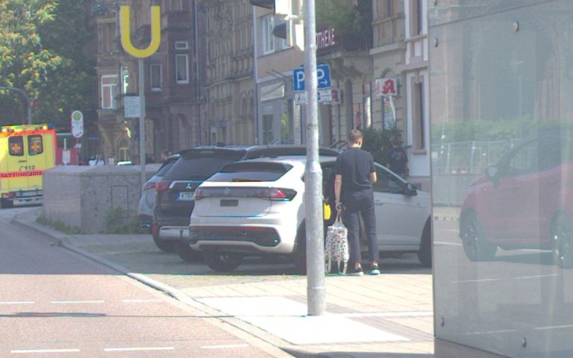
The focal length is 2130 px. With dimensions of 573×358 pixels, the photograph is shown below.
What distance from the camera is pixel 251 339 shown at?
16809 millimetres

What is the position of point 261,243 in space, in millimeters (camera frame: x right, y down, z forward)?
(-305, 793, 26209)

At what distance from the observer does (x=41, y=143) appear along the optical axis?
72.5 metres

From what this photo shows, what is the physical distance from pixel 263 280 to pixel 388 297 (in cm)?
345

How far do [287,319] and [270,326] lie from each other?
2.71 ft

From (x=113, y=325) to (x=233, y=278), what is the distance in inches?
290

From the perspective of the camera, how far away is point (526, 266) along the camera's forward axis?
11437 mm

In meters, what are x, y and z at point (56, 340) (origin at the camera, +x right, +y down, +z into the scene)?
(-1.81, 1.27, 16.85)

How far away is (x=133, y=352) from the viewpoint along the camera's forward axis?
15.6 metres

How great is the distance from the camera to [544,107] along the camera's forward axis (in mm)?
11186

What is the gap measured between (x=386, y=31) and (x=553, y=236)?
55.3 metres

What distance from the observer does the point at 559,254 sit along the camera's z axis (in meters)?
11.1

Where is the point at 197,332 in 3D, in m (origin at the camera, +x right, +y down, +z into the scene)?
(-0.74, 1.26, 17.70)

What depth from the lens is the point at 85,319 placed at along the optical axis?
19180mm

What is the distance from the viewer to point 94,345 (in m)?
16.3

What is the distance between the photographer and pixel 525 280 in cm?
1152
